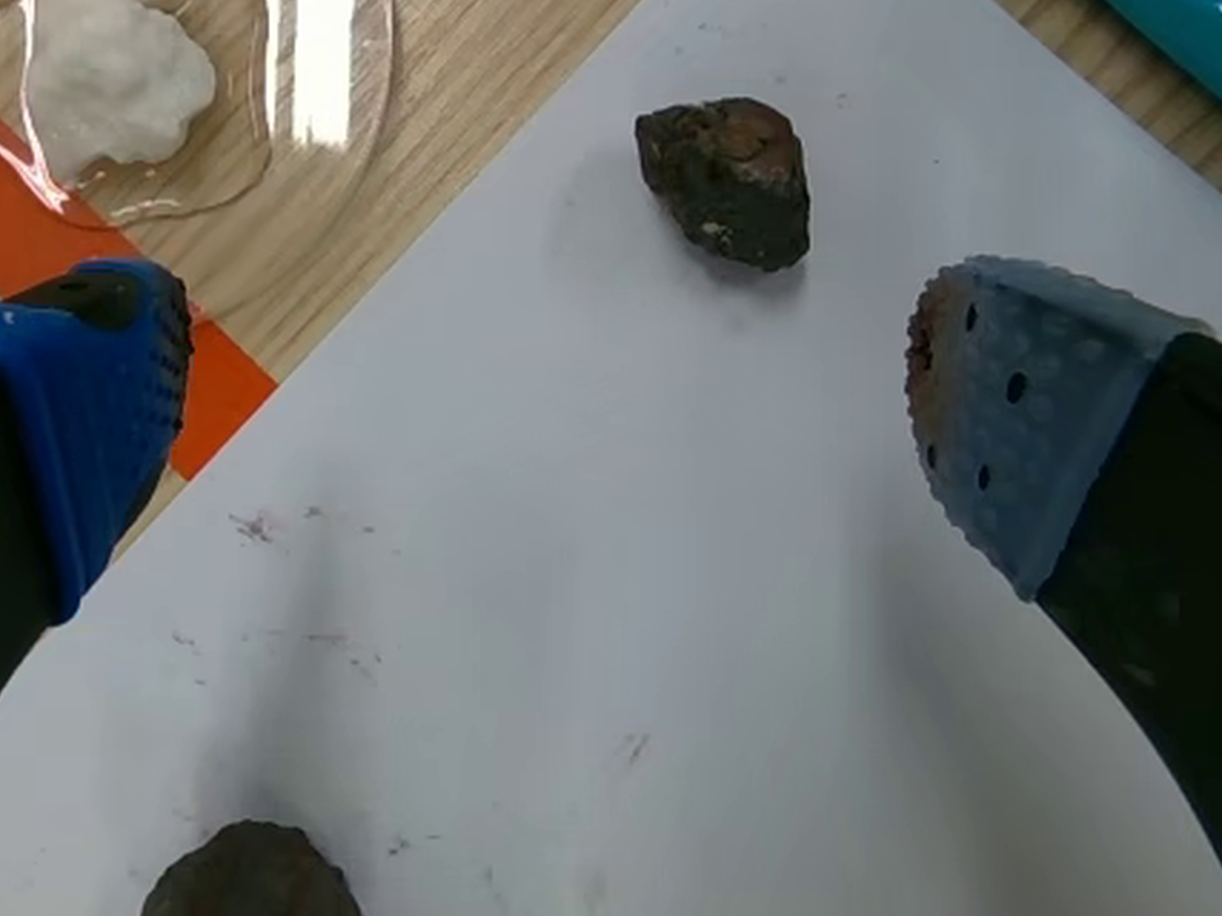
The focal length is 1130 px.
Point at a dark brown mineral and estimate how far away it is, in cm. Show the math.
Position in the image: (253, 911)
Edges: (147, 903), (356, 903)
Size in pixels = 356 - 147 = 209 px
Physical size ≈ 2.9 cm
Distance = focal length · physical size / size in pixels = 1130 · 2.9 / 209 = 15.7 cm
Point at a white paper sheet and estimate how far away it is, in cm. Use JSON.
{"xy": [576, 599], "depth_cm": 16.4}
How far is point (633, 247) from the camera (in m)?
0.169
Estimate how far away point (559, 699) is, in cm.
16.3
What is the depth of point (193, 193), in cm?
17.2
